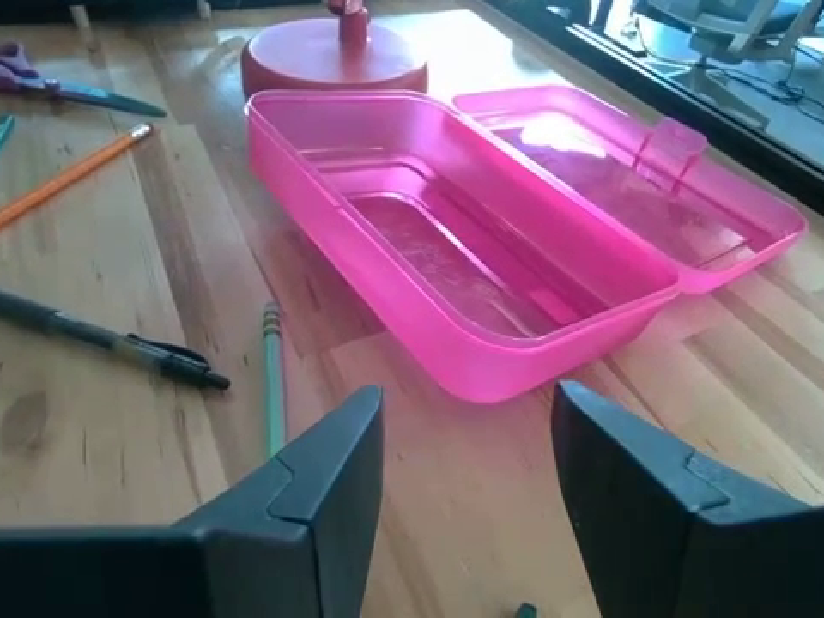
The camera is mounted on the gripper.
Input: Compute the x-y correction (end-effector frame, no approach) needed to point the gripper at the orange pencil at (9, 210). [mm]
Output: 228 millimetres left; 2 millimetres up.
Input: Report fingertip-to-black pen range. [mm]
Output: 198 millimetres.
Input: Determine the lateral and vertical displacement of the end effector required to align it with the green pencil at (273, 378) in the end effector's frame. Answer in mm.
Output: 70 millimetres left; 53 millimetres down.
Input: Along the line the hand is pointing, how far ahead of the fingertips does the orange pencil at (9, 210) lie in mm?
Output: 199 millimetres.
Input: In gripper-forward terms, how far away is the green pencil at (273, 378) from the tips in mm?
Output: 113 millimetres.
